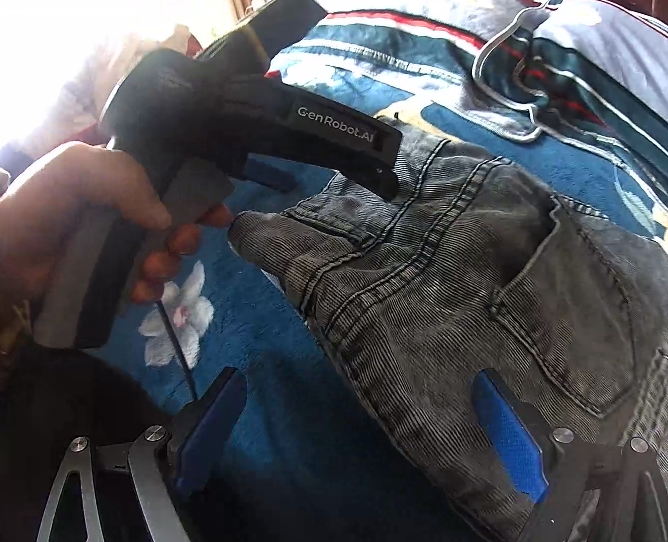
The distance from the camera to the spot at pixel (479, 153) is 175 mm.
The photo places the spot at pixel (478, 195) at a depth of 148 mm.
The distance from the spot at pixel (340, 481) to the spot at pixel (479, 153) is 210 mm.
Of the spot at pixel (340, 481) and the spot at pixel (591, 140), the lower depth value goes to the spot at pixel (340, 481).
The spot at pixel (325, 360) appears at a camera distance of 159 mm.
